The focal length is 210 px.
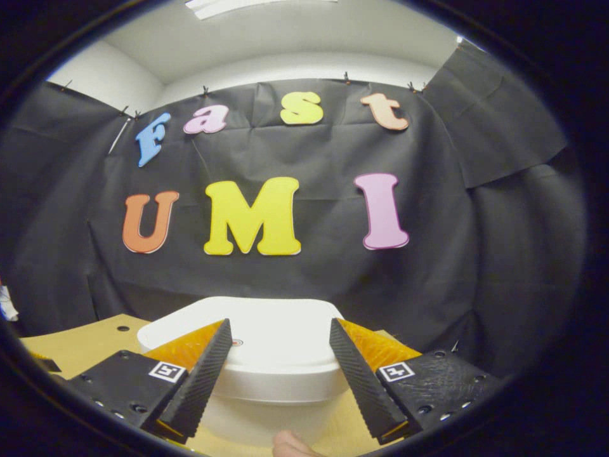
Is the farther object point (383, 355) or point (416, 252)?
point (416, 252)

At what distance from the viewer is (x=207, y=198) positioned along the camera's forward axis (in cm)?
69.9

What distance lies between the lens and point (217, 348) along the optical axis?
0.101 meters

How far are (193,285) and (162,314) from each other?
0.235 meters

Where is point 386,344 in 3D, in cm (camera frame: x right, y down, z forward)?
(5.3, 8.0, 9.9)

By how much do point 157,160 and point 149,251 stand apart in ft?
1.610

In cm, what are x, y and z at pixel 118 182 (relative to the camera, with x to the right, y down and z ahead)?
(-94.2, -28.8, 69.2)

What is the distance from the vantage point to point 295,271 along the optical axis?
2.168 feet

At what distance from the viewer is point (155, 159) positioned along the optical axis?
28.50 inches

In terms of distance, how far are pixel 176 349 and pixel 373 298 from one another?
67.4 centimetres

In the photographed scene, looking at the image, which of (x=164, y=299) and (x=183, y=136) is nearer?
(x=164, y=299)

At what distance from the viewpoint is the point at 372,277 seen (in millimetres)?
644

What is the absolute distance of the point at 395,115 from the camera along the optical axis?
0.721 metres

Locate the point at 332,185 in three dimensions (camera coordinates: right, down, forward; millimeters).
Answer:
(100, -172, 702)

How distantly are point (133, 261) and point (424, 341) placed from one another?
1.283 m

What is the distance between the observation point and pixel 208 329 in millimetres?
122

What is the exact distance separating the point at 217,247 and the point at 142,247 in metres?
0.366

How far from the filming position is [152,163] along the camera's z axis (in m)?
0.721

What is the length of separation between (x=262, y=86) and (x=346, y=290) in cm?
112.9

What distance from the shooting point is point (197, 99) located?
2.585 ft
